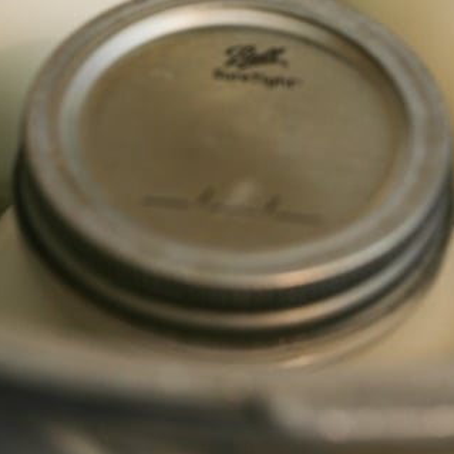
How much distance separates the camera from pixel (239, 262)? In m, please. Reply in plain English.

The depth is 0.534 meters.

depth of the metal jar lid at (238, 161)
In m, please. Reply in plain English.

It's roughly 0.564 meters from the lens.

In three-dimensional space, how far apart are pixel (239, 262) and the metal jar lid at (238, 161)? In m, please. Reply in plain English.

My estimate is 0.035 meters.

